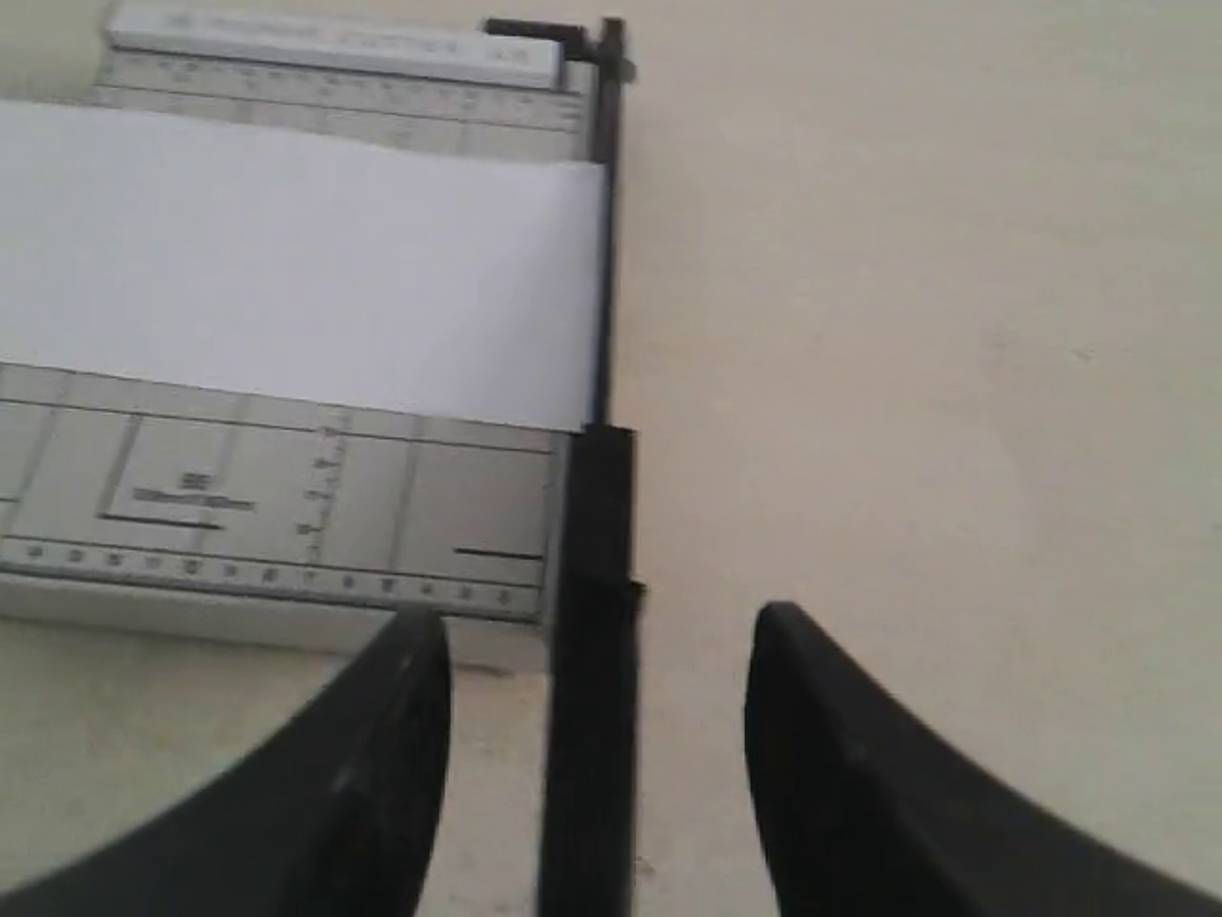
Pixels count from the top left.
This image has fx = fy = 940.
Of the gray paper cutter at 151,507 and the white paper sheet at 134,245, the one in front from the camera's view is the gray paper cutter.
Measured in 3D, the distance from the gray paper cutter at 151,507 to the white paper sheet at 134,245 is 0.10 m.
